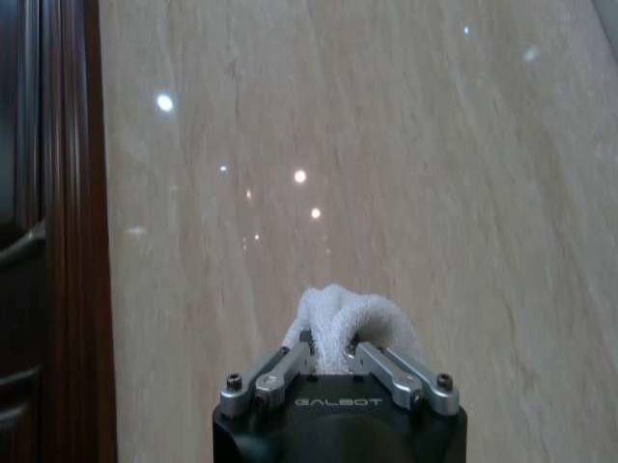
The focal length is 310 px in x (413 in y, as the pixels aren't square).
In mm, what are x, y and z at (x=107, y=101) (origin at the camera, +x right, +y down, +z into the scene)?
(-237, -116, 359)

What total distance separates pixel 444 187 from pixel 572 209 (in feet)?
0.35

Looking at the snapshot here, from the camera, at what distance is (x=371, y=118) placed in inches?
12.30

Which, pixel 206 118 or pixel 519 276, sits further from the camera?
pixel 206 118

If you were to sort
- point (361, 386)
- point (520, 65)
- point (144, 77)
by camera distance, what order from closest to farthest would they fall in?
point (361, 386) < point (520, 65) < point (144, 77)

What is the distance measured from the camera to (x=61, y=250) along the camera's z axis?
315mm

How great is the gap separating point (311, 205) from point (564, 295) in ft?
0.74

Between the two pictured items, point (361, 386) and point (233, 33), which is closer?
point (361, 386)

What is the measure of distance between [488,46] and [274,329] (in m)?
0.29

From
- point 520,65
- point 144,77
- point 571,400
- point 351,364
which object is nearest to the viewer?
point 351,364

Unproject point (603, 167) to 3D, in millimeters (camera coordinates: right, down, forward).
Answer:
(255, -45, 275)

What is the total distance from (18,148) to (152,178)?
31.6 cm

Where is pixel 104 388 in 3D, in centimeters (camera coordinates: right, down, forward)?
(-19.4, 10.6, 28.8)

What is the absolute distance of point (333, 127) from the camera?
316mm

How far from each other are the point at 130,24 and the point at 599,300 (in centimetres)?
52.3

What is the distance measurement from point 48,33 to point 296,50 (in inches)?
11.65

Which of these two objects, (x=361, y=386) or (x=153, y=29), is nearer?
(x=361, y=386)

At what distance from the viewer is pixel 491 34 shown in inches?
12.24

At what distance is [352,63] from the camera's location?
32.6cm

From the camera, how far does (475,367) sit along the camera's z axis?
0.26 meters

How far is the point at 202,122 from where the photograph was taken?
337 mm

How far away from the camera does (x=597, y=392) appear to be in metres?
0.25

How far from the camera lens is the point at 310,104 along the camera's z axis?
1.062 feet
